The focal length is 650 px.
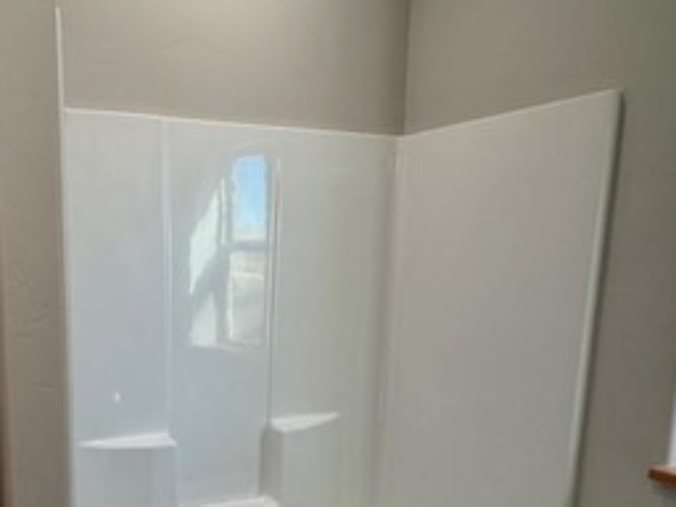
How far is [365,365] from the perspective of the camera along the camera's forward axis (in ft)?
7.92

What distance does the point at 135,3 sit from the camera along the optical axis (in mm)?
1950

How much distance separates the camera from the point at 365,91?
2.45 metres

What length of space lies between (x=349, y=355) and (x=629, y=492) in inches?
36.6

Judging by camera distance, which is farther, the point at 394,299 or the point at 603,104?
the point at 394,299

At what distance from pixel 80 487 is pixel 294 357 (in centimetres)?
84

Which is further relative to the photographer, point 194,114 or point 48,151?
point 194,114

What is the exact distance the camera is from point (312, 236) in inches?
89.2

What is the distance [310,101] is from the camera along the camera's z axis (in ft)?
7.61

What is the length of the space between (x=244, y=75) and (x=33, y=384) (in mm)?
1468

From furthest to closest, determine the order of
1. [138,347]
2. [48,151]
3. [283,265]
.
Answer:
[283,265]
[138,347]
[48,151]

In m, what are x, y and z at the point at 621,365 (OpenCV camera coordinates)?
(0.70, 0.32, 1.88)

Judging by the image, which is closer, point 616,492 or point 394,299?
point 616,492

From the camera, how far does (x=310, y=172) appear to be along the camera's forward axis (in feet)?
7.44

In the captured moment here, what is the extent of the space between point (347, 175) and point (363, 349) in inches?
23.8

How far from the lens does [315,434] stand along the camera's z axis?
2.23 m

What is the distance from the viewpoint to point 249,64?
218 cm

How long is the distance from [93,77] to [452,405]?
150cm

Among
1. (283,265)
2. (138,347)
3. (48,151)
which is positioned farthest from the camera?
(283,265)

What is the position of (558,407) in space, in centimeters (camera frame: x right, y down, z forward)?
(59, 45, 196)

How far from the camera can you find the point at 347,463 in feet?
7.67

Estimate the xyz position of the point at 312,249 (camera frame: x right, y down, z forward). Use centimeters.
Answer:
(-11, 0, 227)

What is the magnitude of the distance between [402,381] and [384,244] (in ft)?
1.61
